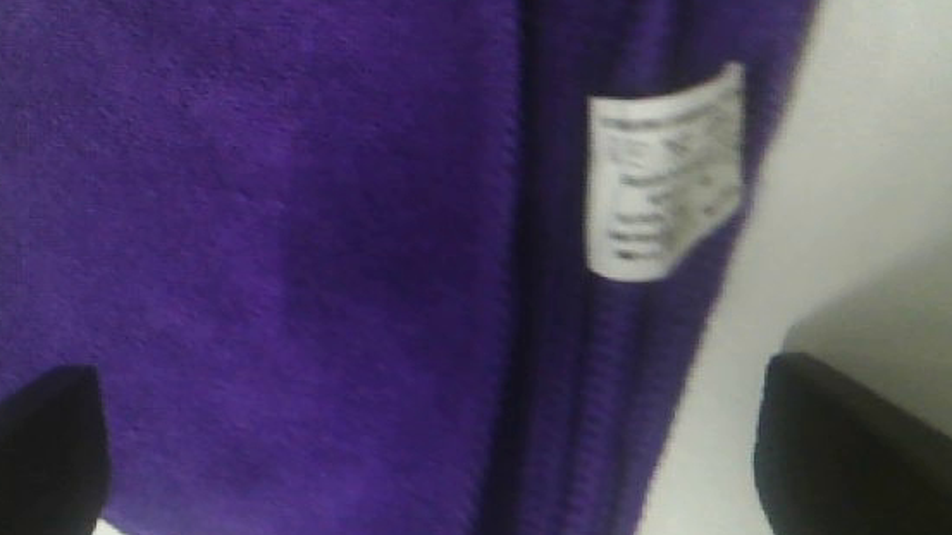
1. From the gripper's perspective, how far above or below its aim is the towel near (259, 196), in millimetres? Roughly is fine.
up by 23 mm
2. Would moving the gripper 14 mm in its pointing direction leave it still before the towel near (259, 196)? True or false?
true
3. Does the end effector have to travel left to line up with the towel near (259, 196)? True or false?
true
